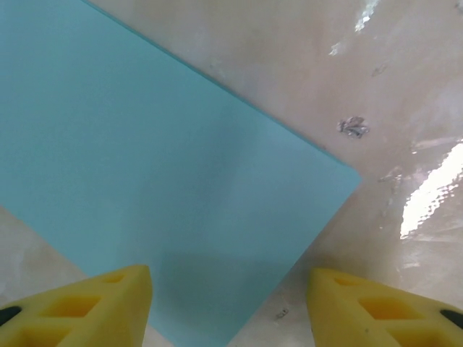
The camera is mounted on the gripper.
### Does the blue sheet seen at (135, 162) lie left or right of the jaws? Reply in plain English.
My answer: left.

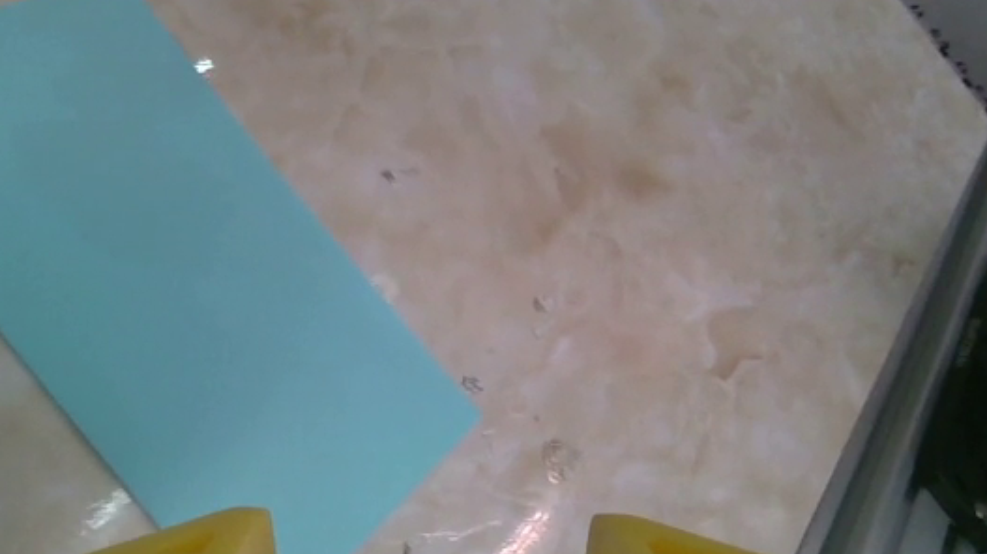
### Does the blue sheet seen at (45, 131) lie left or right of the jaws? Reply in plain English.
My answer: left.

